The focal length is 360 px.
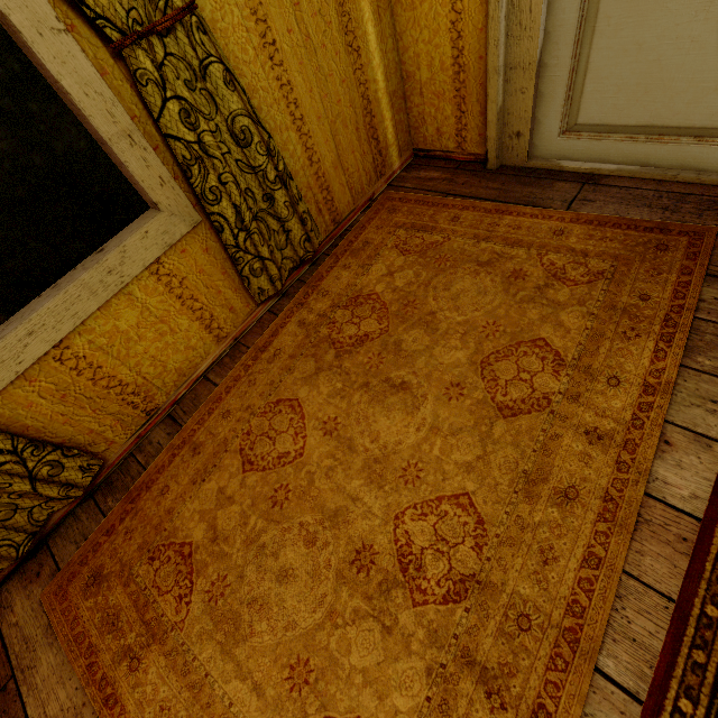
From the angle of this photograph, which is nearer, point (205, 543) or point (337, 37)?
point (205, 543)

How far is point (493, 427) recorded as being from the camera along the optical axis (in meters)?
1.28

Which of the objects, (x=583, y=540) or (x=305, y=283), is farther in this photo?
(x=305, y=283)

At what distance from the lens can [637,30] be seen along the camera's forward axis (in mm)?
1452

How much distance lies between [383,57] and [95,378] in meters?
2.15

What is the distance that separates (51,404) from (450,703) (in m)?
1.63

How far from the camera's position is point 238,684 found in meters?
1.06

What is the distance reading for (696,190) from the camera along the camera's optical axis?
165 cm

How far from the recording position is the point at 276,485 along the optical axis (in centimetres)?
138

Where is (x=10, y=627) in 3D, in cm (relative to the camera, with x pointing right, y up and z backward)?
(-132, -102, -136)

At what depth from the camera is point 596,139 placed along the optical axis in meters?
1.82

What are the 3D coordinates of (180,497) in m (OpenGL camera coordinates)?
(-0.73, -0.56, -1.46)

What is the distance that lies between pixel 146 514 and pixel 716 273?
2453 millimetres

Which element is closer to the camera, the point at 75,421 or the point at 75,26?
the point at 75,26

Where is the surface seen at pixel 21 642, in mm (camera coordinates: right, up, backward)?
(-1241, -1043, -1321)

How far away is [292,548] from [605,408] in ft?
3.82

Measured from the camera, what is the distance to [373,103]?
2.02 metres

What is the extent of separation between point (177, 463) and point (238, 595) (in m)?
0.63

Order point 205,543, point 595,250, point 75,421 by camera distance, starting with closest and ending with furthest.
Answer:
point 205,543, point 75,421, point 595,250

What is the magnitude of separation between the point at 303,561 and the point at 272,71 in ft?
6.35

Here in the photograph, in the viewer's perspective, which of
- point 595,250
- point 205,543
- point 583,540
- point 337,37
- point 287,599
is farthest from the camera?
point 337,37

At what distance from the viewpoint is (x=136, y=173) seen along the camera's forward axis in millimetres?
1290

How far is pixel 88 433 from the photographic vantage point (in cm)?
151
